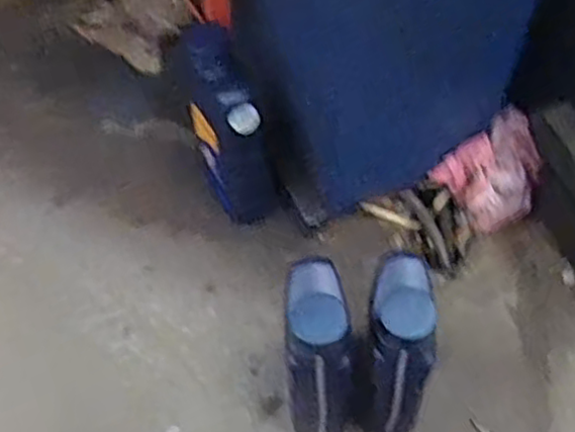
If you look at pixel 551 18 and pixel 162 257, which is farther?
pixel 162 257

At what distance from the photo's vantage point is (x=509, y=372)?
77.5cm

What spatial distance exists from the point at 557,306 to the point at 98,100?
0.66 meters

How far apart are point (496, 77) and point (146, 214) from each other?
45.6 centimetres

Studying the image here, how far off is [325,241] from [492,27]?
1.024 feet

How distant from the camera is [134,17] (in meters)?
1.06

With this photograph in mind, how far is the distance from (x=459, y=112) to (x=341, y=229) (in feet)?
0.66

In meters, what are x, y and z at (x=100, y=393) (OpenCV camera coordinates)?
(-0.201, 0.190, 0.782)

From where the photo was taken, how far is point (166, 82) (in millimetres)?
1032

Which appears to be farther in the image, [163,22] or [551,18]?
[163,22]

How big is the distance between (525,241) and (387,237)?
171 millimetres

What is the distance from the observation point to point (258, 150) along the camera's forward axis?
2.820 feet

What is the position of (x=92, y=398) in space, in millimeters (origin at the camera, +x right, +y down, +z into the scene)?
(-209, 195, 780)

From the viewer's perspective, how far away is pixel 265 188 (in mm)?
871

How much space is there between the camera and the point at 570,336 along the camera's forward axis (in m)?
0.80

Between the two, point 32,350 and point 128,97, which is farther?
point 128,97

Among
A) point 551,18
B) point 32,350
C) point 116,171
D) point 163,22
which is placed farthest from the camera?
point 163,22

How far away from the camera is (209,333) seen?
809mm

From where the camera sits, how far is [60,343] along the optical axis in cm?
81.5

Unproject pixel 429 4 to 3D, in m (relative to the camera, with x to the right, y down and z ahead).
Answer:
(0.161, -0.239, 0.804)

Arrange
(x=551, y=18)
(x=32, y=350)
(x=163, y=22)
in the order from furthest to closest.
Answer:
1. (x=163, y=22)
2. (x=32, y=350)
3. (x=551, y=18)

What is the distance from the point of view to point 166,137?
3.243ft

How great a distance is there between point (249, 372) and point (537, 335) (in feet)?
1.07
